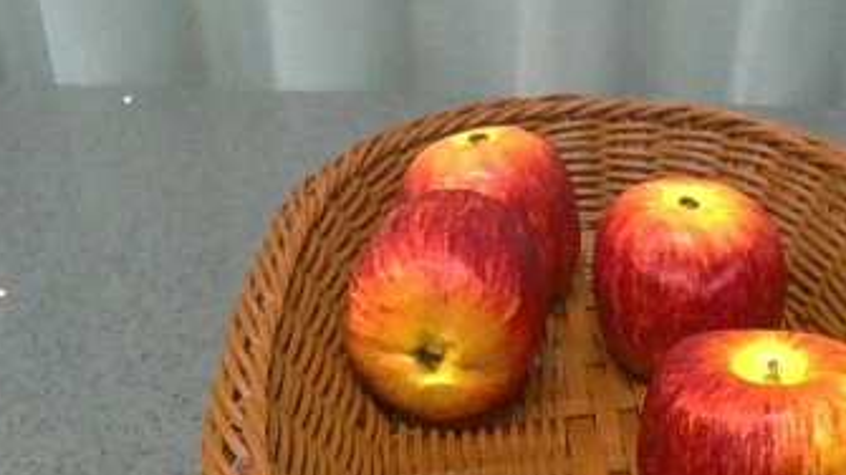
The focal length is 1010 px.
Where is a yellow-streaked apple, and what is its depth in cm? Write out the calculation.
Pixel: (450, 279)
Edge pixels: (414, 412), (480, 192)
Size in the image = √((480 - 414)² + (412 - 192)²) = 230 px
Physical size ≈ 7.6 cm
Distance from the camera = focal length × physical size / size in the image = 1010 × 7.6 / 230 = 33.4 cm
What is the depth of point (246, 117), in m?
0.631
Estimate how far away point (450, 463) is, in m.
0.323
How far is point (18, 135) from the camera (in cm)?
59.8
